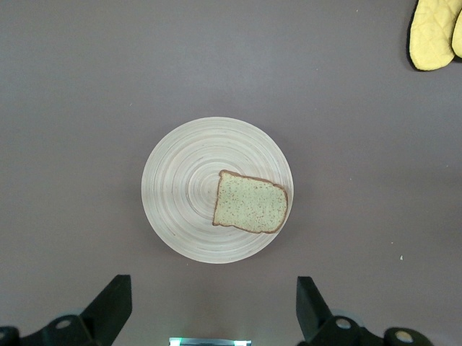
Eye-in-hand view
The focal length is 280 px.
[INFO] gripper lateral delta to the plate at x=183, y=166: 3.5 in to the left
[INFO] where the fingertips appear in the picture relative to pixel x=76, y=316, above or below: Above
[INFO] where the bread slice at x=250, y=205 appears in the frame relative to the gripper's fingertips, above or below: Above
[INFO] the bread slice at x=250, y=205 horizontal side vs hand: Right
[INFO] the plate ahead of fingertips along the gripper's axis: 15.7 in
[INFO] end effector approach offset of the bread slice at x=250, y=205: 15.1 in
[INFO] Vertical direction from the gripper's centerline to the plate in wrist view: Up
